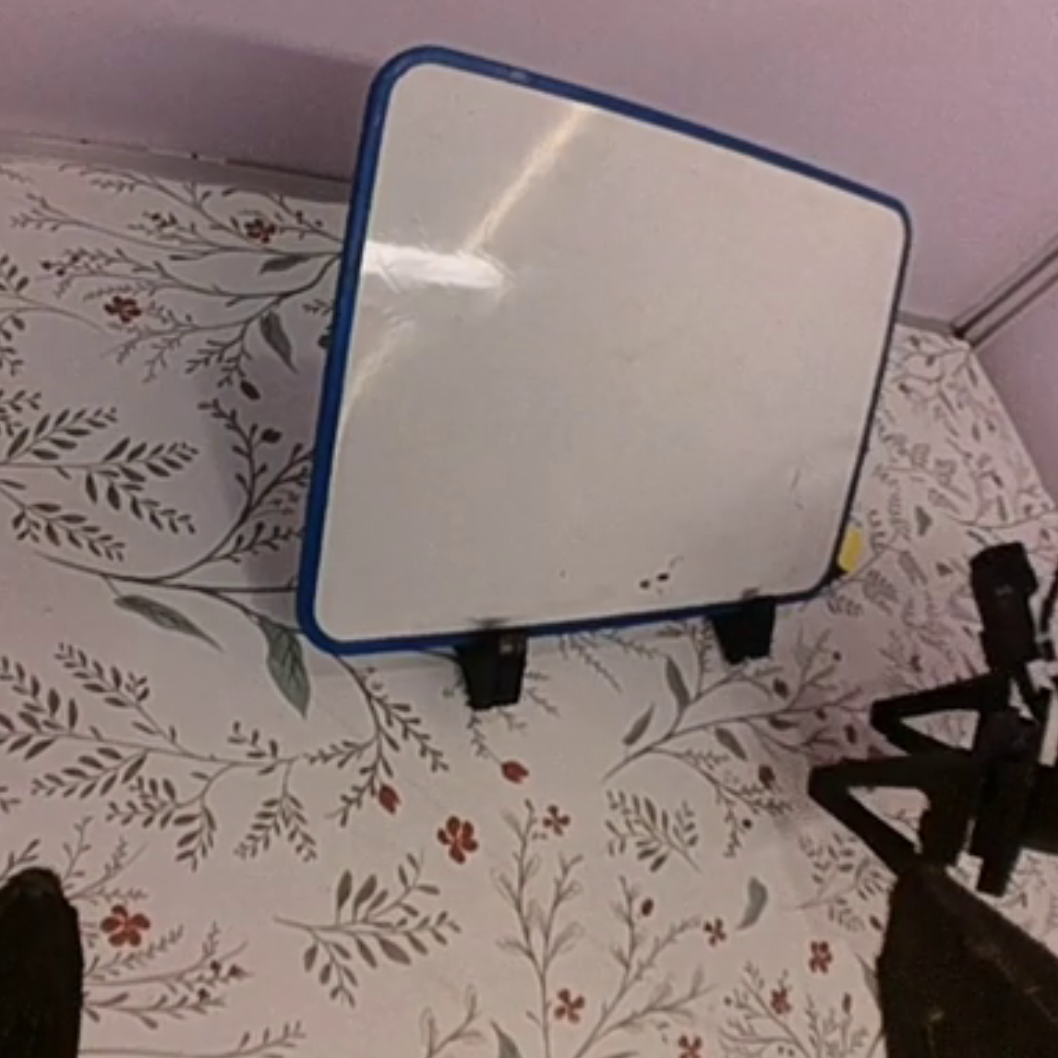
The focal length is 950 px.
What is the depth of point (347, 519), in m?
0.315
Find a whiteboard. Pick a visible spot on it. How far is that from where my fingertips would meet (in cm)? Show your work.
Where the fingertips would meet: pixel (480, 931), depth ≈ 9.4 cm
Whiteboard: pixel (616, 314), depth ≈ 35.0 cm
Ahead = object depth - fingertip depth = 35.0 - 9.4 = 25.6 cm
Right of the fingertips ≈ 5.2 cm
Down from the fingertips ≈ -10.4 cm
Total distance = sqrt(ahead^2 + right^2 + down^2) = sqrt(25.6^2 + 5.2^2 + (-10.4)^2) = 28.1 cm
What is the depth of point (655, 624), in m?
0.439
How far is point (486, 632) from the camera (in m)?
0.362
